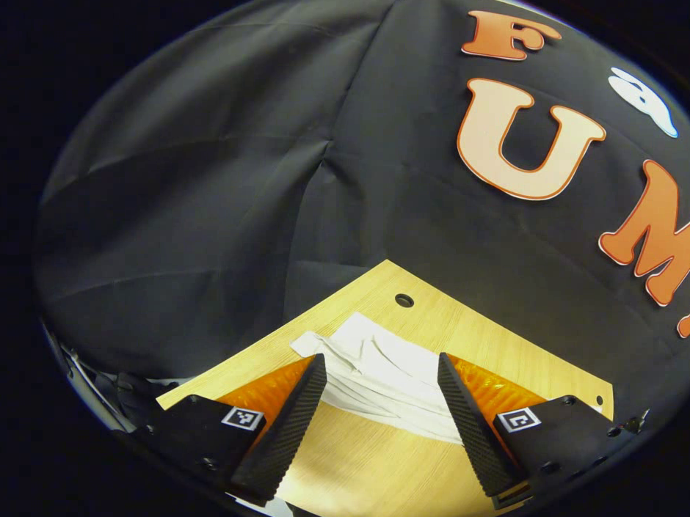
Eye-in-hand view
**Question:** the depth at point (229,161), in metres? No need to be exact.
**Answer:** Roughly 0.50 m.

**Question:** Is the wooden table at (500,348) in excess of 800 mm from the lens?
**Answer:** no

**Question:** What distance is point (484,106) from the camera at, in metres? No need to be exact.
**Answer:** That's 0.35 m.

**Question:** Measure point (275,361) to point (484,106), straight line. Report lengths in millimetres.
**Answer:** They're about 738 mm apart.

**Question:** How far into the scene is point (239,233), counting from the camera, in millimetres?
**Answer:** About 602 mm from the camera.

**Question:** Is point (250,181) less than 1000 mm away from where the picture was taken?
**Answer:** yes

